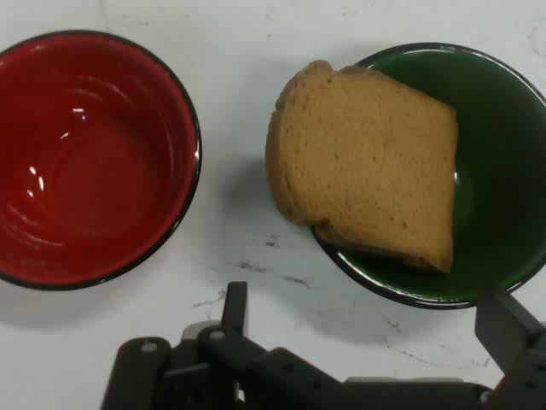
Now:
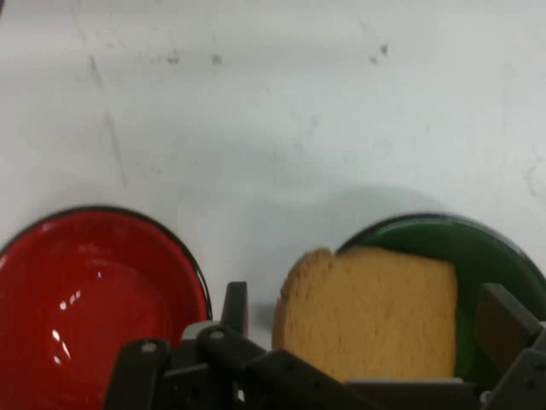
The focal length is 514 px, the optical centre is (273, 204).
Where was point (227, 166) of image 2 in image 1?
[220, 17]
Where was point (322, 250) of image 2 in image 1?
[321, 63]
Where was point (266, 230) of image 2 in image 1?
[260, 83]
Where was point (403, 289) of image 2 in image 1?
[403, 121]
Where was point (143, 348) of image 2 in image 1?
on the gripper
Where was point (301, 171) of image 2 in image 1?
[298, 24]
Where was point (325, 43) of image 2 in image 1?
out of view
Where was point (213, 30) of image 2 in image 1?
out of view
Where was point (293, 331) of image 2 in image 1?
[288, 138]
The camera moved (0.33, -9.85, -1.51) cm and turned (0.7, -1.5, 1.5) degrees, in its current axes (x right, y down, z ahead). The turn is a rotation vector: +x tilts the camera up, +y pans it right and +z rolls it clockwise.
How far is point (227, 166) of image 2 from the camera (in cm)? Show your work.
Match in image 1: (220, 17)
Lens distortion: small
With the camera's turn undone = (220, 17) rotated by (-0.7, 1.5, -1.5) degrees = (229, 26)
Disparity in y = 26 − 166 = -140 px
Pixels from centre = 26 − 204 = -178 px
Depth = (focal length × move down − pixels from centre × move ahead) / disparity = (514 × (-9.85) − (-178) × (-1.51)) / (-140) = (-5062.9 − 268.78) / (-140) = -5331.68 / (-140) = 38.1 cm
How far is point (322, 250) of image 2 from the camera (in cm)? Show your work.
Match in image 1: (321, 63)
Lens distortion: small
With the camera's turn undone = (321, 63) rotated by (-0.7, 1.5, -1.5) degrees = (331, 68)
Disparity in y = 68 − 250 = -182 px
Pixels from centre = 68 − 204 = -136 px
Depth = (focal length × move down − pixels from centre × move ahead) / disparity = (514 × (-9.85) − (-136) × (-1.51)) / (-182) = (-5062.9 − 205.36) / (-182) = -5268.26 / (-182) = 28.9 cm
